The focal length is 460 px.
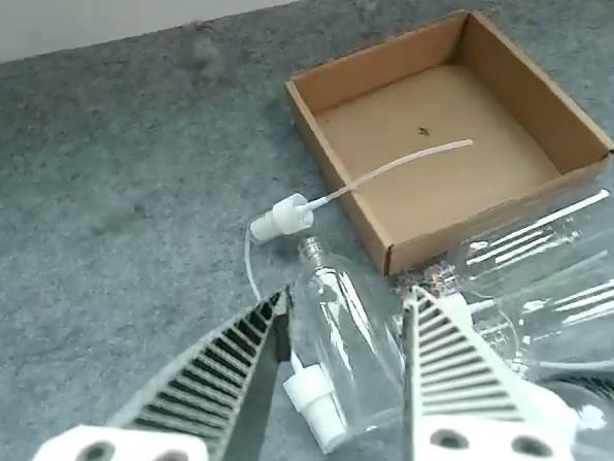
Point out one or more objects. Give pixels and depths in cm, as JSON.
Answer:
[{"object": "cardboard box", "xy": [337, 179], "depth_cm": 29.2}, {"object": "open-necked bottle", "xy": [337, 317], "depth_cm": 28.2}, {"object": "carpet", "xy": [111, 189], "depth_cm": 34.4}]

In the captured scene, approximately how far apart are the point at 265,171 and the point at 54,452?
27.7 cm

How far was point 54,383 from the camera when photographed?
0.280m

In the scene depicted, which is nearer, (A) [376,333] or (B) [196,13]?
(A) [376,333]

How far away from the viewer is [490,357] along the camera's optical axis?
0.317 ft

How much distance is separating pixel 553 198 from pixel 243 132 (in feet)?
0.717

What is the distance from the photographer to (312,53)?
392 mm

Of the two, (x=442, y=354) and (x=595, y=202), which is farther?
(x=595, y=202)

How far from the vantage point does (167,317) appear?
0.957 ft

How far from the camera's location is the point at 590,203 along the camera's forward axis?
0.981 ft

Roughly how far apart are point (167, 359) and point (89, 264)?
0.300 feet

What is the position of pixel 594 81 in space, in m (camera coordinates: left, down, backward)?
(-0.215, -0.111, -0.348)

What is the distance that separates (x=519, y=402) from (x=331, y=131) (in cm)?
28.4

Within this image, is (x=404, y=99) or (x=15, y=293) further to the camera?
(x=404, y=99)

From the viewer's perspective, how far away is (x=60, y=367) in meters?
0.284

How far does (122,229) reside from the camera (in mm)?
326

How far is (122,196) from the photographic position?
340 mm

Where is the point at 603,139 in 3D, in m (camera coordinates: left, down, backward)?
(-0.174, -0.053, -0.275)
